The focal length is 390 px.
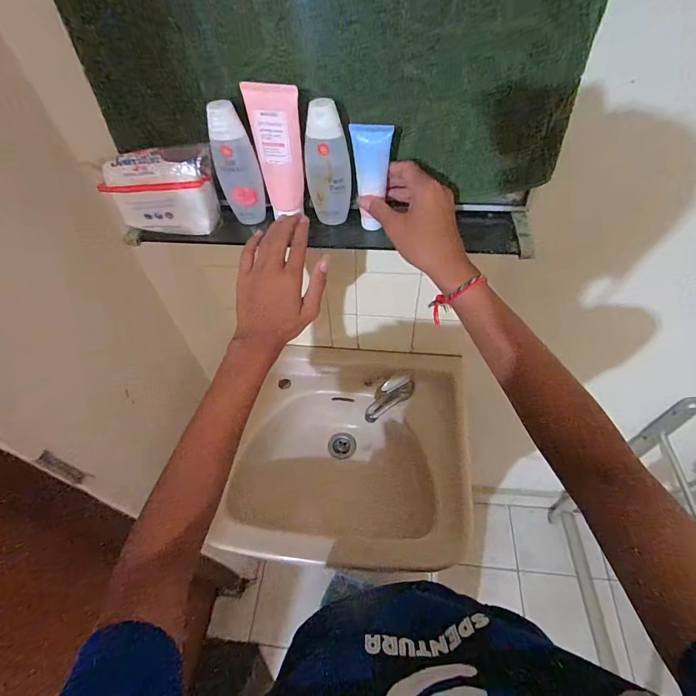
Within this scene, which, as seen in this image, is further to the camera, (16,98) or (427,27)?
(16,98)

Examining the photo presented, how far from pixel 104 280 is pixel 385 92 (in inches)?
20.13

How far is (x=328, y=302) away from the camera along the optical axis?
721mm

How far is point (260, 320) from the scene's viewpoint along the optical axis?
43.3 cm

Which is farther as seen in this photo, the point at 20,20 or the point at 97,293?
the point at 97,293

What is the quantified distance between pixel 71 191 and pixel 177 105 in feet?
0.80

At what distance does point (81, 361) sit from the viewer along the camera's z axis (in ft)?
1.93

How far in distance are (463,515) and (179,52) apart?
757 millimetres

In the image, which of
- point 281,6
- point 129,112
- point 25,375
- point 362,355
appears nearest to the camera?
point 281,6

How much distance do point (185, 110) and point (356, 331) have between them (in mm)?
454

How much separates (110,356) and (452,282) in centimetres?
56.2

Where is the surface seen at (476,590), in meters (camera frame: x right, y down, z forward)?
(0.448, 0.845, 1.353)

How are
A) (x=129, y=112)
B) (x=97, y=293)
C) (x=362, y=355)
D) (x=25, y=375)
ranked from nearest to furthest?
(x=129, y=112), (x=25, y=375), (x=97, y=293), (x=362, y=355)

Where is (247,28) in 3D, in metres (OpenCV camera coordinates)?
(-0.100, -0.317, 0.385)

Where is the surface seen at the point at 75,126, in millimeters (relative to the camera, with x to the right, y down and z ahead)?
(-381, -309, 542)

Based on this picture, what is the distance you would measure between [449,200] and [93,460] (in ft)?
2.05

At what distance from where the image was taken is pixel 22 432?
19.38 inches

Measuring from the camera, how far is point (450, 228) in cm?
38.9

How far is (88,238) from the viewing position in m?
0.59

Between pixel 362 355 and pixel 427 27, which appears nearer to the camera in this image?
pixel 427 27

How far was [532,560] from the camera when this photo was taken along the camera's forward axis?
1347 mm

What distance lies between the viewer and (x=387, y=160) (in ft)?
1.38

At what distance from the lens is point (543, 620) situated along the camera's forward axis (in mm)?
1286
